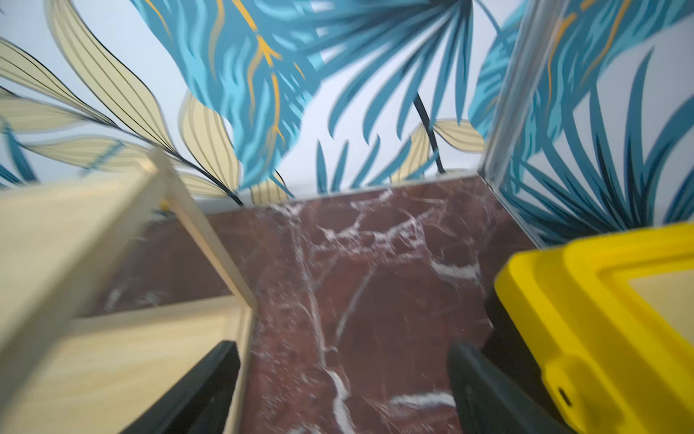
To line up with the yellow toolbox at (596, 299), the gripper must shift right.
